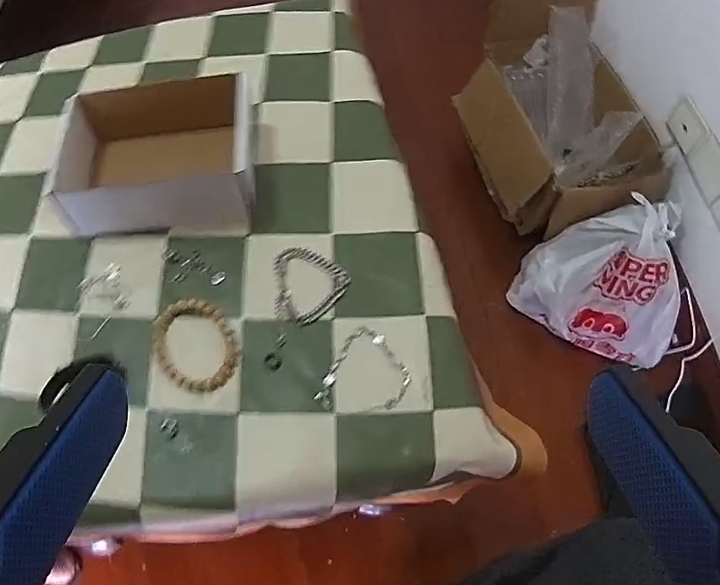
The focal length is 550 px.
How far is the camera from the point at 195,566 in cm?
75.3

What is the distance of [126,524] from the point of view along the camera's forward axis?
0.386 metres

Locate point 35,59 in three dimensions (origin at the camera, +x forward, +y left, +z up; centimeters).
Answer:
(58.7, 43.3, 29.1)

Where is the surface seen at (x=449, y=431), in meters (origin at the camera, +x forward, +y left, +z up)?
(0.422, -0.070, -0.111)

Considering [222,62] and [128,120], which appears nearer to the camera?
[128,120]

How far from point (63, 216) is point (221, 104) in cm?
19.0

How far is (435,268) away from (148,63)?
41.4 cm

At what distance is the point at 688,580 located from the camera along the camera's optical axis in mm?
69

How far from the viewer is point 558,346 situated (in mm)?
920

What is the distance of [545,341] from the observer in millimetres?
923

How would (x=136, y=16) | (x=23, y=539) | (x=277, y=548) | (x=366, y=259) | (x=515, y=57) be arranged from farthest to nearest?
1. (x=136, y=16)
2. (x=515, y=57)
3. (x=277, y=548)
4. (x=366, y=259)
5. (x=23, y=539)

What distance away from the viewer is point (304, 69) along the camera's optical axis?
1.890ft

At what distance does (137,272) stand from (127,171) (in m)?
0.118

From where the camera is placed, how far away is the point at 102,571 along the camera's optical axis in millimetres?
736

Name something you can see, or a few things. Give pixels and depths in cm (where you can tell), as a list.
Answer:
- green-and-cream checkered table [335,159]: 52.4 cm
- silver chain bracelet [308,285]
- wooden bead bracelet [195,333]
- open cardboard box [161,162]: 51.8 cm
- thin silver chain [373,364]
- cardboard carton [557,139]

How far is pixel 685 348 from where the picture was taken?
0.845m

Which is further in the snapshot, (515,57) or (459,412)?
(515,57)

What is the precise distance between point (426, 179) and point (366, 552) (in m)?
0.693
